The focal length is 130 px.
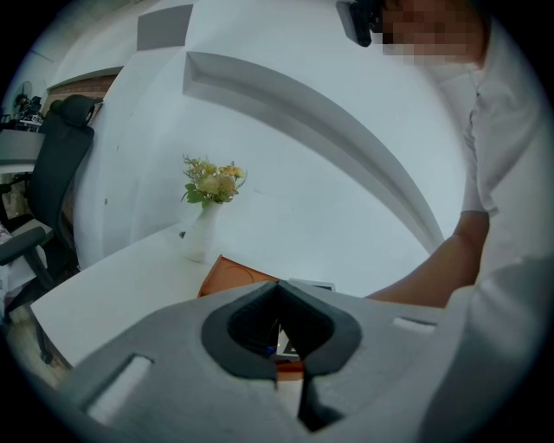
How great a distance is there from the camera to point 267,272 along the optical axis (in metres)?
0.659

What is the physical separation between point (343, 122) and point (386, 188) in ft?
1.641

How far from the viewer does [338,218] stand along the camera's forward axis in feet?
2.150

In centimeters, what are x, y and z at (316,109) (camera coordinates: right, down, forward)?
(17.0, -48.6, 45.9)

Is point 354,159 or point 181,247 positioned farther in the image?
point 354,159

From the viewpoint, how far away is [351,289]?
789 mm

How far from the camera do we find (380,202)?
2.228 ft

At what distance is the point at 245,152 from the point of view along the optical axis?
0.529m

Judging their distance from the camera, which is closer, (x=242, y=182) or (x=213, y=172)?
(x=213, y=172)

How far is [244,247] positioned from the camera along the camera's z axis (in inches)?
24.27

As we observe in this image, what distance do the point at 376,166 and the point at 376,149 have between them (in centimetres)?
16.4

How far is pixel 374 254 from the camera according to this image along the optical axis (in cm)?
75.6

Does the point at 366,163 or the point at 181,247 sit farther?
the point at 366,163

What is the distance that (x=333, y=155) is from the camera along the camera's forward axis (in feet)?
1.912

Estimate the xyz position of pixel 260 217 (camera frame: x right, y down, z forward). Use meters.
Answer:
(-0.080, -0.013, 0.598)

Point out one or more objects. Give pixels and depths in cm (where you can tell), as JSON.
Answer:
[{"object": "office chair", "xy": [52, 164]}, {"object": "box", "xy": [228, 275], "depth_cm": 30.5}]

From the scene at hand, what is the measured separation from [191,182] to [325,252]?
2.249 feet

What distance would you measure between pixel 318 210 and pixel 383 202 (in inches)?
18.20
